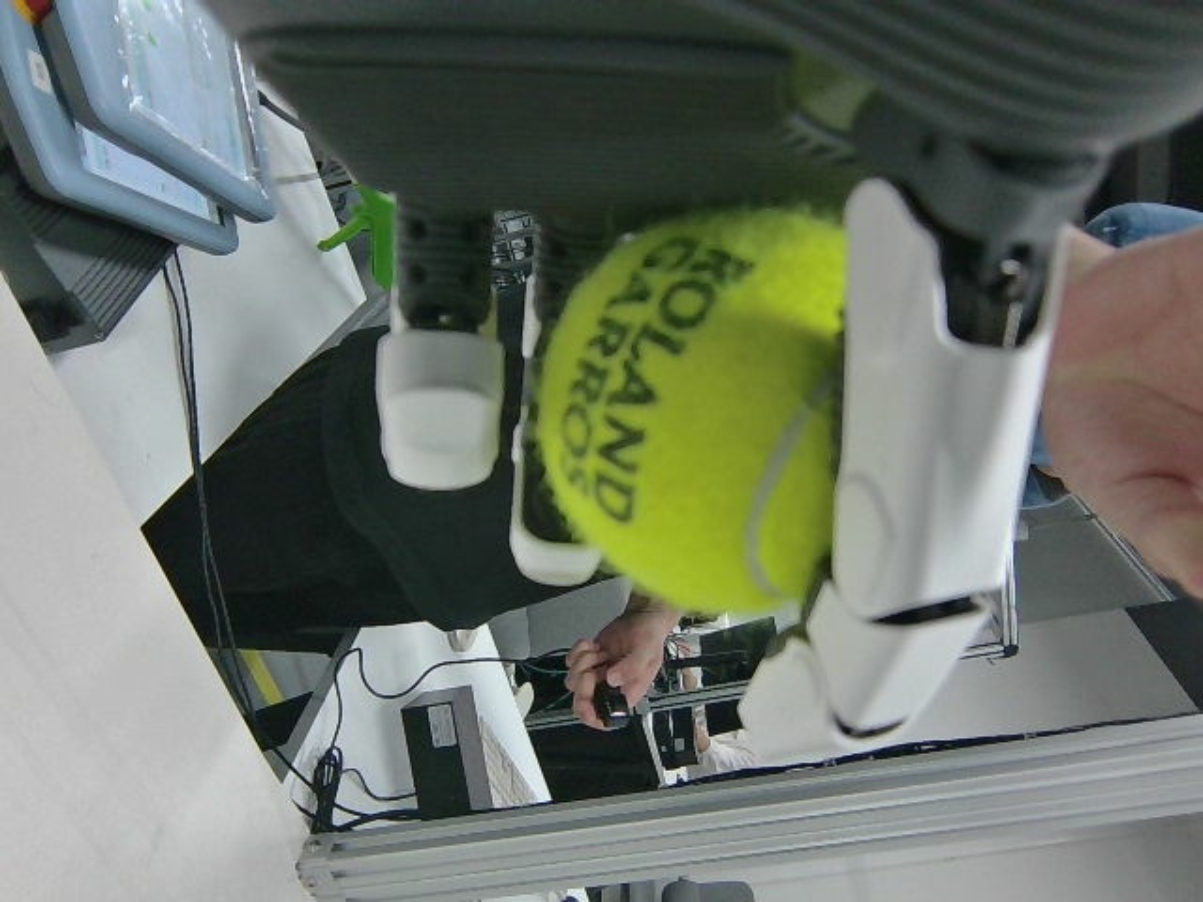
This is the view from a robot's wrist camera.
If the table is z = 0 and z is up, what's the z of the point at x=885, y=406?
approx. 41.8 centimetres
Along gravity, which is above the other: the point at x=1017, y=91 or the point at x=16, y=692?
the point at x=1017, y=91
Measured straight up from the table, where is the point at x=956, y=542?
approx. 42.3 centimetres
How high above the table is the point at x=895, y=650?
approx. 41.6 centimetres
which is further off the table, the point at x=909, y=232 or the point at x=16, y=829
the point at x=909, y=232
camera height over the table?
approx. 40.6 centimetres
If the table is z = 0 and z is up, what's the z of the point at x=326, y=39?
approx. 37.5 centimetres
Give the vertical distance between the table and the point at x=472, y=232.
approx. 37.0 centimetres
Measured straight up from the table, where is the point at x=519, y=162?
approx. 38.5 centimetres
